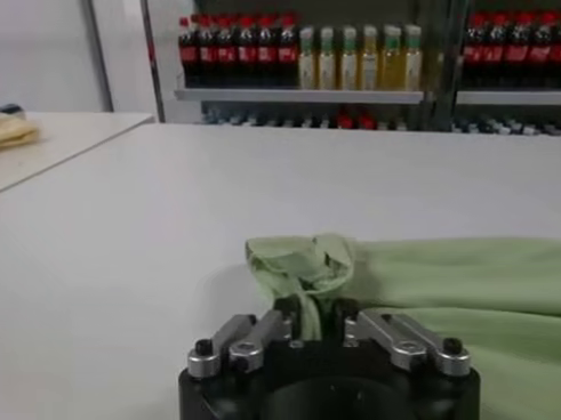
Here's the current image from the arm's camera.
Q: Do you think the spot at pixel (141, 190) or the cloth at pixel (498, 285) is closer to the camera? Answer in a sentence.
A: Of the spot at pixel (141, 190) and the cloth at pixel (498, 285), the shallower in depth is the cloth at pixel (498, 285).
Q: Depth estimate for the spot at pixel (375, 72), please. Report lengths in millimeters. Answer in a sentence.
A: From the viewpoint of this photo, the spot at pixel (375, 72) is 1287 mm away.
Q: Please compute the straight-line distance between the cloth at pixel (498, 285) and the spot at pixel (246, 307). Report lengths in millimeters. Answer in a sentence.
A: The 3D distance between the cloth at pixel (498, 285) and the spot at pixel (246, 307) comes to 171 mm.
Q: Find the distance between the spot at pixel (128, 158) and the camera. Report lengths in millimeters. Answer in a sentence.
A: The camera sees the spot at pixel (128, 158) at a depth of 485 mm.
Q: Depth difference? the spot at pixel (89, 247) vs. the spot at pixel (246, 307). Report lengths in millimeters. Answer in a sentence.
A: The depth gap between the spot at pixel (246, 307) and the farther spot at pixel (89, 247) is 49 mm.
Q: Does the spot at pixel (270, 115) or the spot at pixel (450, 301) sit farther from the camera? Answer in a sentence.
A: Comparing how far the spot at pixel (270, 115) and the spot at pixel (450, 301) are from the camera, the farther is the spot at pixel (270, 115).
